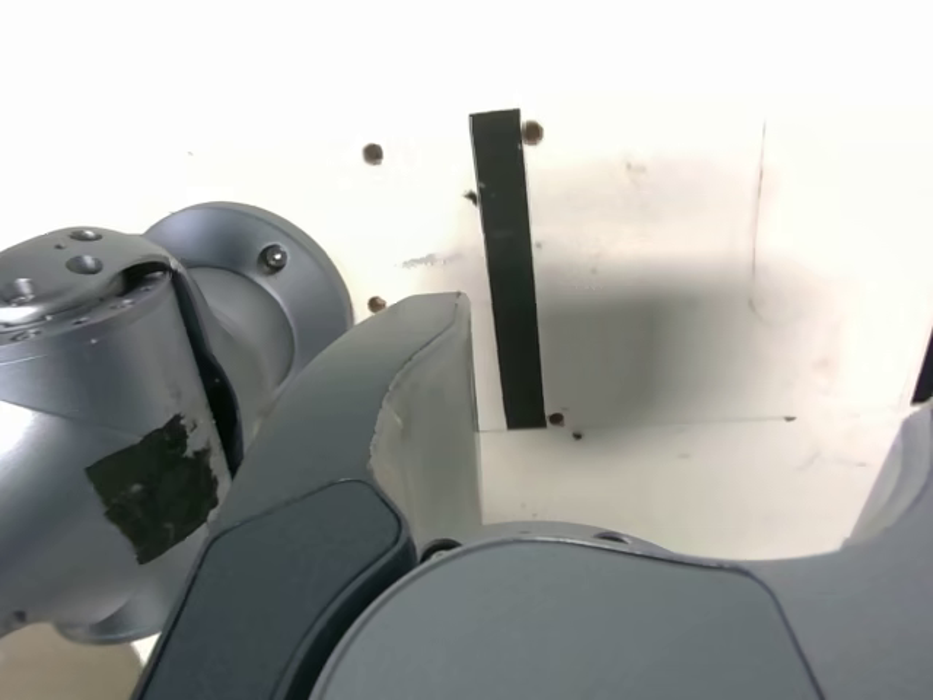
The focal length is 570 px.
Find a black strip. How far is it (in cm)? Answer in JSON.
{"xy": [497, 153], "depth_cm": 22.6}
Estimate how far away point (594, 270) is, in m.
0.246
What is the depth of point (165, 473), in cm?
17.3
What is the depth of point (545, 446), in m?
0.292
